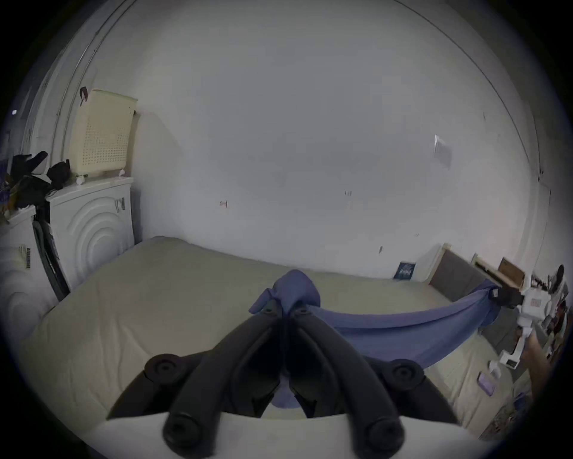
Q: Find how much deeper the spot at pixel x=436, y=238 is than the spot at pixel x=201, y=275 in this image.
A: around 25.7cm
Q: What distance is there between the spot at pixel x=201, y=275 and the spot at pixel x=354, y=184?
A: around 85.5cm
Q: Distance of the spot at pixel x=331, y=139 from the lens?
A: around 75.1cm
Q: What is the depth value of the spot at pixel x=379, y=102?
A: around 66.4cm
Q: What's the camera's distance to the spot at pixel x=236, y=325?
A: around 47.1cm
